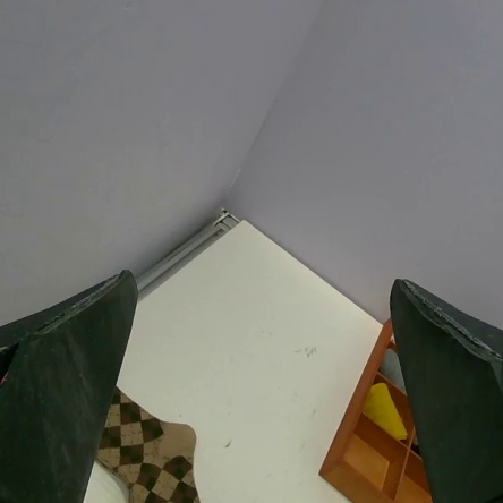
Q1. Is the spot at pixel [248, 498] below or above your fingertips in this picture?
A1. The spot at pixel [248, 498] appears below the fingertips in the picture.

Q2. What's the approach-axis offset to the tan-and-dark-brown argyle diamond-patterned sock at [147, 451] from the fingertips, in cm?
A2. 4.3 centimetres in the pointing direction.

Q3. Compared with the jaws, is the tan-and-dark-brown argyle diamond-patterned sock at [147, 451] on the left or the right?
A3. Should be left.

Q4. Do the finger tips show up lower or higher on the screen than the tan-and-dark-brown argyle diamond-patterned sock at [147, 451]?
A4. In the image, the finger tips appear higher than the tan-and-dark-brown argyle diamond-patterned sock at [147, 451].

